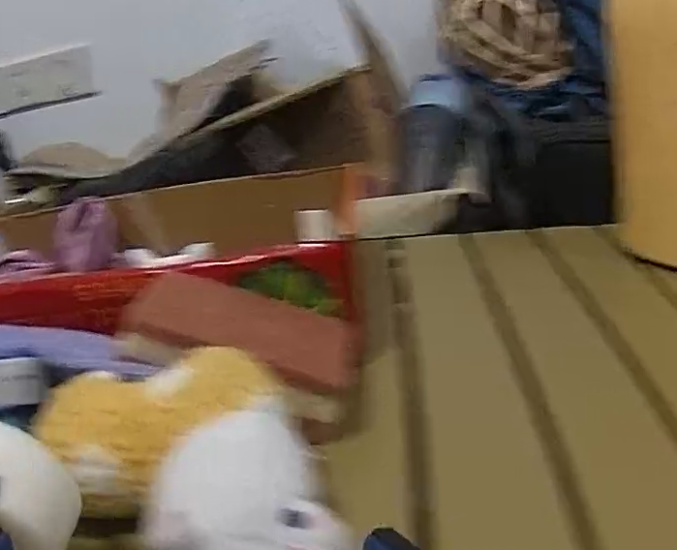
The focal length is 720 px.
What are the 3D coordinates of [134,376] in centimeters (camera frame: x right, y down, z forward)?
(-8.0, 4.0, 27.5)

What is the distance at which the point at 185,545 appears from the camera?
0.626ft

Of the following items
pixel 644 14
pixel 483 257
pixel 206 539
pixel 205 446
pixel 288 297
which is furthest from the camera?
pixel 483 257

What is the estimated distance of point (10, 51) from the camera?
110.0cm

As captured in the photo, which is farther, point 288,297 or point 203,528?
point 288,297

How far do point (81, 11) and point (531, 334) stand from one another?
38.64 inches

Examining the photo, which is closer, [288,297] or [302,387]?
[302,387]

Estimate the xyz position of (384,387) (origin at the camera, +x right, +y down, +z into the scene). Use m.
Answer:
(0.023, 0.054, 0.350)

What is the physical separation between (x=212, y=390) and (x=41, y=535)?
0.08 m

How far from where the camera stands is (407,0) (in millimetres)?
1065

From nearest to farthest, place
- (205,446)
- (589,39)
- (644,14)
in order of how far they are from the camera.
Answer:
1. (205,446)
2. (644,14)
3. (589,39)

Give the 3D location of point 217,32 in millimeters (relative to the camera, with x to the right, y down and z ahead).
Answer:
(-177, -387, 1090)

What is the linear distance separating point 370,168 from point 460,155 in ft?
0.31

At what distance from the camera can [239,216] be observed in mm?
568

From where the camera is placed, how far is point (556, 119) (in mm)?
892

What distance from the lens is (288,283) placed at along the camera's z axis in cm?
35.1

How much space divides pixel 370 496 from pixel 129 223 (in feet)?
1.25

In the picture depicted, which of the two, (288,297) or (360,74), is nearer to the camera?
(288,297)

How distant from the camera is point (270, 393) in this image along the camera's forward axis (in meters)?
0.25

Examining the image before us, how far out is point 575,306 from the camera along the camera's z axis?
16.59 inches

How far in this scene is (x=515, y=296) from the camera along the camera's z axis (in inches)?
17.62

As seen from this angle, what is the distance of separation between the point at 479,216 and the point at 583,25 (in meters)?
0.42

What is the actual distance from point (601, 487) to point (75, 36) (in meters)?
1.10
